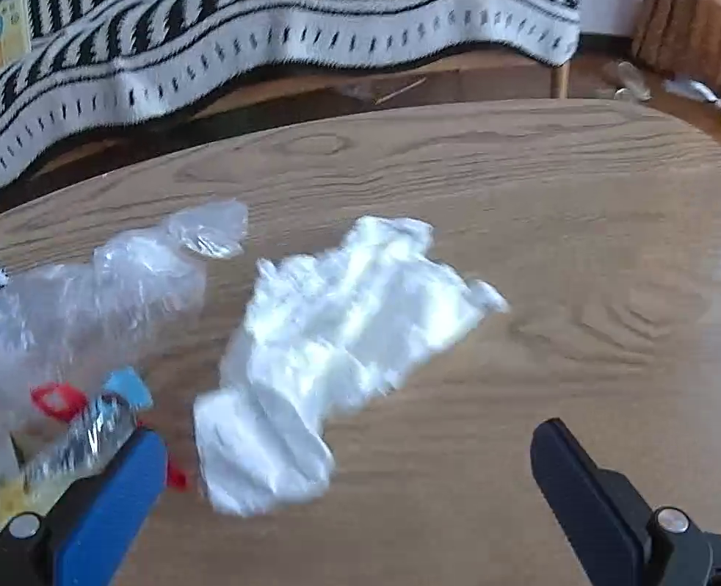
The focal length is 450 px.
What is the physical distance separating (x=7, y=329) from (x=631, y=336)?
0.27m

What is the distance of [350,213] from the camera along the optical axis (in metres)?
0.23

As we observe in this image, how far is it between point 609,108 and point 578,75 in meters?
1.43

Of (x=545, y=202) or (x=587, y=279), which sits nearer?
(x=587, y=279)

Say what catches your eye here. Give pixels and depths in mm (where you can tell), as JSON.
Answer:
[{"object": "striped sofa", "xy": [231, 15], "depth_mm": 641}, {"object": "white crumpled bag", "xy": [341, 330], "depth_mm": 155}, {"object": "clear plastic bag", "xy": [92, 308]}]

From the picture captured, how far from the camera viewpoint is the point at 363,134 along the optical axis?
11.40 inches

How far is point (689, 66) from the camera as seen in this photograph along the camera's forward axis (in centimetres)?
135.9

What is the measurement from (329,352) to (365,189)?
12.6 centimetres

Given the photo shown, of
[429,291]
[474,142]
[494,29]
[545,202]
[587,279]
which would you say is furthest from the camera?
[494,29]

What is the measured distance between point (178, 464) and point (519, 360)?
0.14 meters

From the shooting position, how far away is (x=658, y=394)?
5.80 inches

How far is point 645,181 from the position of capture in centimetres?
23.8

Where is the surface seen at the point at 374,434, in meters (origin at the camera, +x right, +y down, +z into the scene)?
(0.005, 0.049, 0.152)

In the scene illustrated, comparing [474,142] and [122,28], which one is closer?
[474,142]

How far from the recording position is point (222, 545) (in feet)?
0.42

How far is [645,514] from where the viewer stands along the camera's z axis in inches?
2.55

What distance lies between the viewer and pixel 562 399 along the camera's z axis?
0.15 meters

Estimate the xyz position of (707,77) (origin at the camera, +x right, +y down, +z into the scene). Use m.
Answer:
(1.487, -0.931, 1.330)
